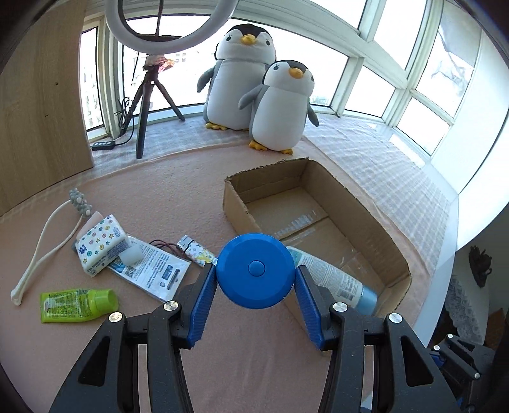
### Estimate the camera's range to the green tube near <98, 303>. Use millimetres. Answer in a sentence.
From the viewpoint of this photo, the green tube near <98, 303> is 148 millimetres away.

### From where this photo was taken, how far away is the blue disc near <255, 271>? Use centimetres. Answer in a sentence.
The estimated depth of the blue disc near <255, 271> from the camera is 11.3 centimetres.

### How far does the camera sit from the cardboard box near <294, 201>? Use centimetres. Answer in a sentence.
The cardboard box near <294, 201> has a depth from the camera of 33.0 centimetres.

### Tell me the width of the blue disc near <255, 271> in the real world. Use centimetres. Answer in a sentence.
From the image, the width of the blue disc near <255, 271> is estimated at 4.8 centimetres.

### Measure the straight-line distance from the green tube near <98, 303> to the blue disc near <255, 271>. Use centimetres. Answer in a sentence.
The straight-line distance between the green tube near <98, 303> and the blue disc near <255, 271> is 18.8 centimetres.

